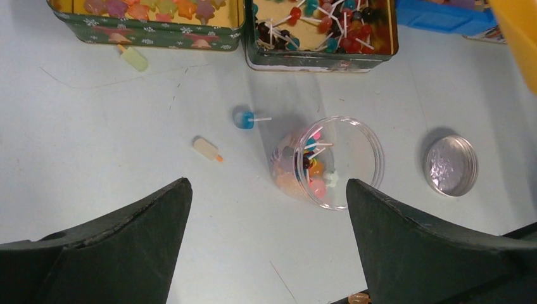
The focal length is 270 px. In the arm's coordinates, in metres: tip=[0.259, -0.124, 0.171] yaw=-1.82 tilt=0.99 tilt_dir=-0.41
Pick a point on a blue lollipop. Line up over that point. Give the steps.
Blue lollipop: pixel (245, 118)
Where the gripper would land: (232, 180)
Error right in the image ≈ 0.013 m
Error up in the image ≈ 0.070 m
Image right, in the arm's axes = (cos(yaw), sin(yaw)) = (cos(-1.82), sin(-1.82)) = (-0.247, -0.969)
Image up, in the arm's axes = (-sin(yaw), cos(yaw)) = (0.969, -0.247)
Move = error right × image right + error up × image up = 0.013 × (-0.247, -0.969) + 0.070 × (0.969, -0.247) = (0.065, -0.030) m
Goal = tip + move = (0.259, -0.124) + (0.065, -0.030) = (0.324, -0.154) m
Length of the move = √(0.065² + (-0.030)²) = 0.072 m
Lined up before moving (within 0.02 m)? 0.072 ≥ 0.02, so no
